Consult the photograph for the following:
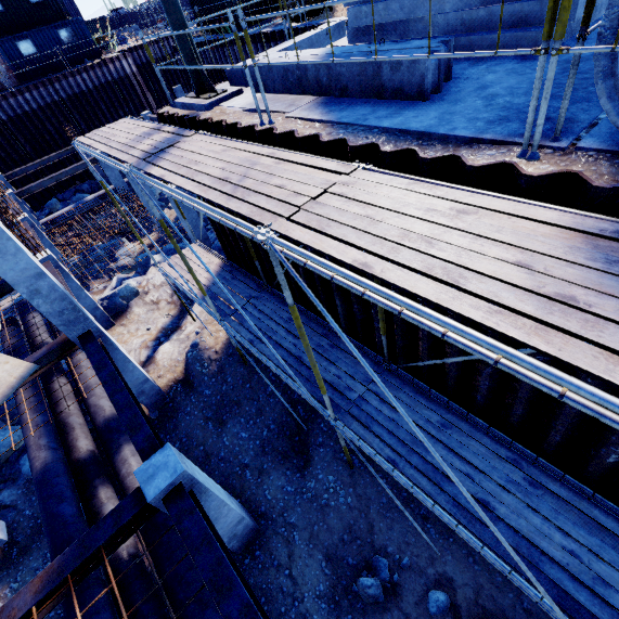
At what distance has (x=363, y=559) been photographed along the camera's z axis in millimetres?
6821

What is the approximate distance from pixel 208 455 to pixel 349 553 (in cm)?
435

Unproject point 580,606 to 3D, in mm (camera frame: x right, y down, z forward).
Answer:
(3080, 3366, 3987)

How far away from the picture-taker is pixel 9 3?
24209mm

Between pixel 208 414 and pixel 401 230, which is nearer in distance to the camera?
pixel 401 230

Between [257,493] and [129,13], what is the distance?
195 feet

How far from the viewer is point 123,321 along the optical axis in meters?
14.0

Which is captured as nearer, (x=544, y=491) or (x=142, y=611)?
(x=544, y=491)

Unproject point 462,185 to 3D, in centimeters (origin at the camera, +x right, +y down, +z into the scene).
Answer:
(152, -123, 338)

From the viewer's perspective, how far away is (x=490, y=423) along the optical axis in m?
5.81

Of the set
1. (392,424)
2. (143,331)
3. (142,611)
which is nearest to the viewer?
(392,424)

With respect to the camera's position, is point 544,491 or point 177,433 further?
point 177,433

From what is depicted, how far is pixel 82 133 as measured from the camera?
86.1ft

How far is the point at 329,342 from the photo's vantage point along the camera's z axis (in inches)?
294

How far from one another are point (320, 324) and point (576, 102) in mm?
5765

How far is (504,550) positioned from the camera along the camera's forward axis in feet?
14.7

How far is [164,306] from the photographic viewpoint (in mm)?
14782

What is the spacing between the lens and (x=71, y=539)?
7112 mm

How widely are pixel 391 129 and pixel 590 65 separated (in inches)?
101

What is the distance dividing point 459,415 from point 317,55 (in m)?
6.54

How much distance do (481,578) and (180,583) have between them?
17.8 ft

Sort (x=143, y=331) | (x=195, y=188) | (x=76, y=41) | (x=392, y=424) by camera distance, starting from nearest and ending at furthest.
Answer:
1. (x=195, y=188)
2. (x=392, y=424)
3. (x=143, y=331)
4. (x=76, y=41)

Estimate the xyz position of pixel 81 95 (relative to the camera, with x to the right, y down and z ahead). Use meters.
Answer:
(-16.62, -15.64, 25.18)
